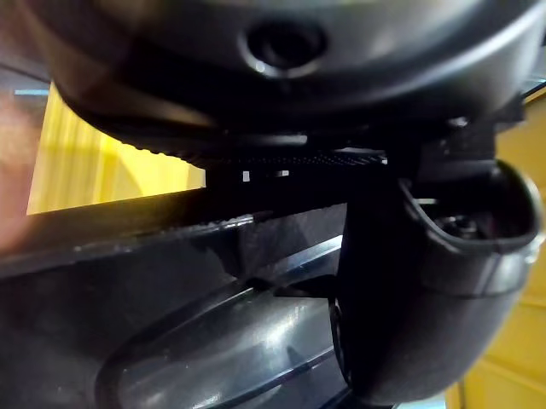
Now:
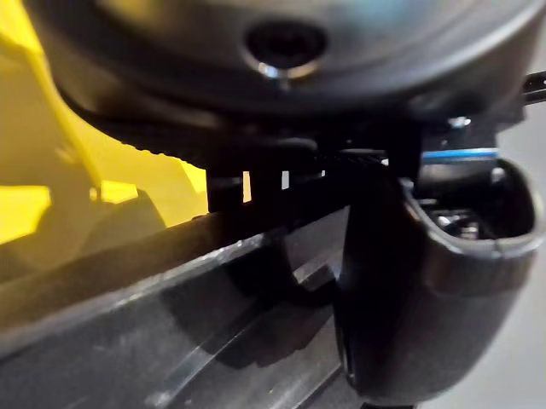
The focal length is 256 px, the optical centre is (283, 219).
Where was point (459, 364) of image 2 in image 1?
on the gripper
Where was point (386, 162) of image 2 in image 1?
on the gripper
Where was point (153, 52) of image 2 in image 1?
on the gripper
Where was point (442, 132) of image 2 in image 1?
on the gripper
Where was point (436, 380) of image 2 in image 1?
on the gripper
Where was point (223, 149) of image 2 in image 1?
on the gripper
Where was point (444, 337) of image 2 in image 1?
on the gripper
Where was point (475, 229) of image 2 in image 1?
on the gripper
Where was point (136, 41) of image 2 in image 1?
on the gripper
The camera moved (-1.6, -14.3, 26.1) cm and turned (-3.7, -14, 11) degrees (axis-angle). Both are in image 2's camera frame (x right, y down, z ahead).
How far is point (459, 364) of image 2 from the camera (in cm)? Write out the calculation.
In image 1: it moves with the camera, so can't triangulate
Depth ≈ 6.1 cm
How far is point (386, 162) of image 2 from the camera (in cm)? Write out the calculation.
In image 1: it moves with the camera, so can't triangulate
Depth ≈ 6.2 cm
